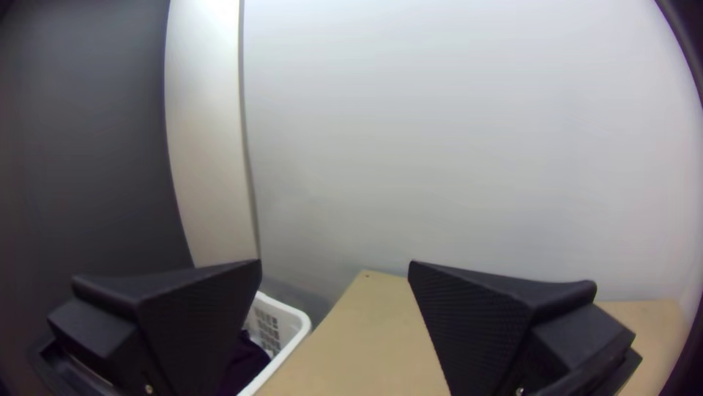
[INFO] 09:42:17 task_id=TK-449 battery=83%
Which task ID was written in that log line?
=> The task ID in the log line is TK-449.
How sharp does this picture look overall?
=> It looks rather soft and slightly blurry, with little fine detail.
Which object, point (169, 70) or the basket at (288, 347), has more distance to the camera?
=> Point (169, 70).
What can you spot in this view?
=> Black gripper fingers, a tan board, a white basket with dark fabric, pale walls and a dark panel
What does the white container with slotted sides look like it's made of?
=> Plastic
